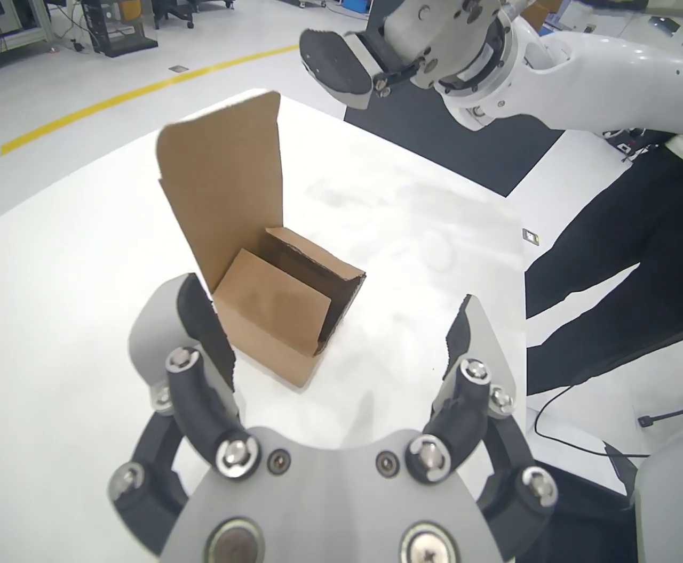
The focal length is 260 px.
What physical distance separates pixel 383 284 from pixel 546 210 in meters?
2.371

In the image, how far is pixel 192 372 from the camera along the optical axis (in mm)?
73

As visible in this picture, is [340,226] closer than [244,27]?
Yes

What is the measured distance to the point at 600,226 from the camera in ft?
1.941

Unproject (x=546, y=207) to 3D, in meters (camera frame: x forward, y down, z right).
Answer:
(1.956, -0.617, 1.706)

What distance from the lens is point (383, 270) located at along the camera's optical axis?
321 millimetres

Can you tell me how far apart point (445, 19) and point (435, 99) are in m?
0.884

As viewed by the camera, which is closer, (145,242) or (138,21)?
(145,242)

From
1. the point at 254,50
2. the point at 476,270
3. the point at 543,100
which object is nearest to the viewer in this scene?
the point at 543,100

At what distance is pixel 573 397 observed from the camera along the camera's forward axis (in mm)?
1071

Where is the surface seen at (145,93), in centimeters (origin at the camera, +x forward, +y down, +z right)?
(159.4, -128.5, -125.4)

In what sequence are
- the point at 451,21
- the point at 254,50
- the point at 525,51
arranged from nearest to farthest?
the point at 451,21 < the point at 525,51 < the point at 254,50

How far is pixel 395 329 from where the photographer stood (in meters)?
0.277

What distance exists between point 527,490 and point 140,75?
8.850 feet

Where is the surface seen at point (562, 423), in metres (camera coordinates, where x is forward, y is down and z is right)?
(0.615, 0.359, 0.595)

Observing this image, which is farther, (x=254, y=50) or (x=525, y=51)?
(x=254, y=50)

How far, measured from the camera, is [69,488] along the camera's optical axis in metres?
0.155

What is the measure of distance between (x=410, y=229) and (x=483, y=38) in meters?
0.223

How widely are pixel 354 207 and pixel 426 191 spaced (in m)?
0.149

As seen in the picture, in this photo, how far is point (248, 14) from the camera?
3102 mm

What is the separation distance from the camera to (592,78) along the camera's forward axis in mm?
218

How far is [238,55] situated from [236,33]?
0.704m

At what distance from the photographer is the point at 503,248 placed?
39.3cm
